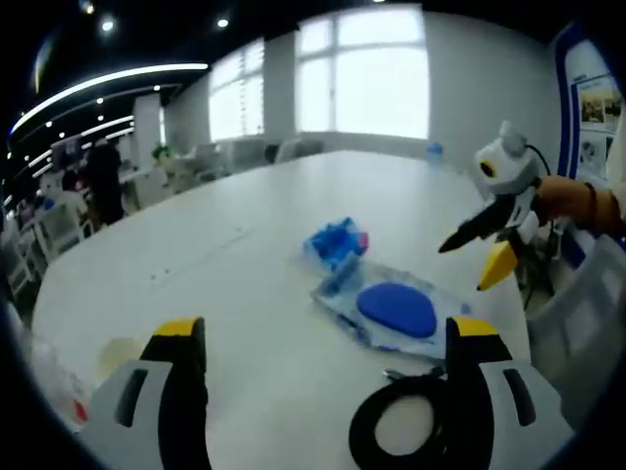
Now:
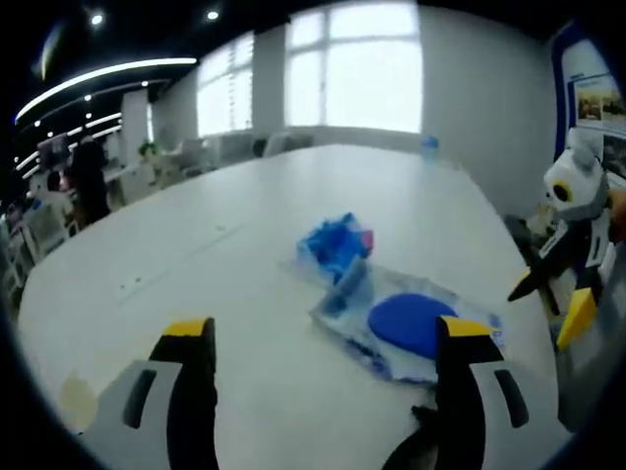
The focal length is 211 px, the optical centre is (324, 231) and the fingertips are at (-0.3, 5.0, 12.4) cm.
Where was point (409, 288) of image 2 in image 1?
[393, 279]
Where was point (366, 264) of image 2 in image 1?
[358, 259]
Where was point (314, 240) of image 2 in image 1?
[318, 239]
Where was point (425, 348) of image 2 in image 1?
[402, 326]
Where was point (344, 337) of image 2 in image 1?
[336, 313]
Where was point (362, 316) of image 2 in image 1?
[352, 298]
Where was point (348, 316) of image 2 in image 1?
[341, 297]
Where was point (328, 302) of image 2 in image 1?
[326, 287]
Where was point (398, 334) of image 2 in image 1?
[379, 313]
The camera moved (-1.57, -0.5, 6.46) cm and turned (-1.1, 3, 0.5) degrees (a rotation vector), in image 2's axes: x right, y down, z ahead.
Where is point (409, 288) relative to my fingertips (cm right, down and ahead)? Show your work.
Same point in image 1: (393, 279)
Lens distortion: too large to triangulate
Estimated depth: about 22.7 cm
Right of the camera: about 10.1 cm
Down from the camera: about 6.7 cm
Offset = (right, down, depth) - fingertips = (10.1, 6.7, 22.7) - (-0.3, 5.0, 12.4) = (10.4, 1.7, 10.3) cm
Between the fingers? no
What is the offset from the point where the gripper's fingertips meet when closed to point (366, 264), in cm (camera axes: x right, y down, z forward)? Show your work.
Same point in image 1: (358, 259)
Lens distortion: small
Corrected for the turn = (358, 259) rotated by (1.1, -3, -0.5) degrees = (347, 254)
Disparity in x = 347 - 366 = -19 px
Pixels from centre = 347 - 324 = 23 px
Depth = (focal length * move right - pixels from centre * move ahead) / disparity = (211 * (-1.57) - 23 * 6.46) / (-19) = (-331.27 - 148.58) / (-19) = -479.85 / (-19) = 25.3 cm
Right of the camera: about 5.2 cm
Down from the camera: about 4.1 cm
Offset = (right, down, depth) - fingertips = (5.2, 4.1, 25.3) - (-0.3, 5.0, 12.4) = (5.5, -0.9, 12.9) cm
Between the fingers? no
